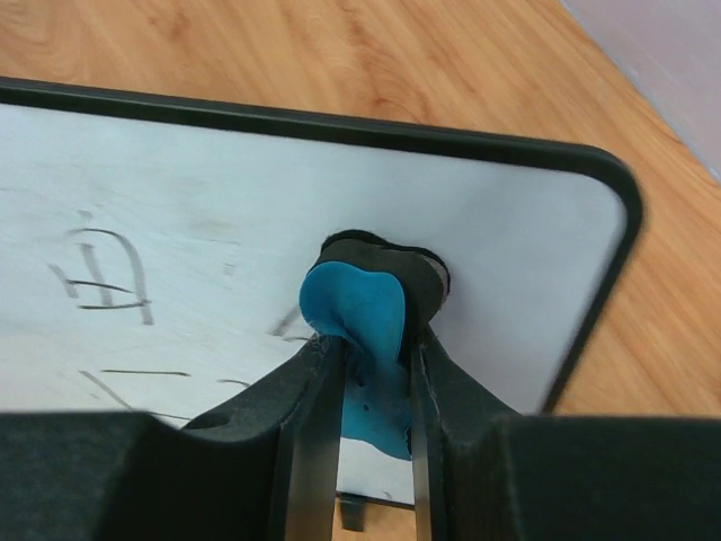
**Taking the surface at (341, 154) as the closer one, how much farther is the surface at (428, 106)? Use cm. Format: JSON**
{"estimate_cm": 20.1}

**Next, the distance between the surface at (50, 308) and the surface at (429, 262). Use cm. Format: JSON**
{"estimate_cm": 15.5}

**How far off is the surface at (50, 308) from whoever took this picture? Use cm. Format: JSON**
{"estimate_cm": 19.7}

**Distance of the surface at (429, 262) from the lens? Use cm. Format: JSON**
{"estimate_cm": 13.0}

**Is the surface at (489, 233) or the surface at (248, 275) the nearer one? Format: JSON**
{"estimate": "surface at (489, 233)"}

**How far is the surface at (642, 402) from me, looking through this camera? Use cm. Format: JSON**
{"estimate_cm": 27.7}

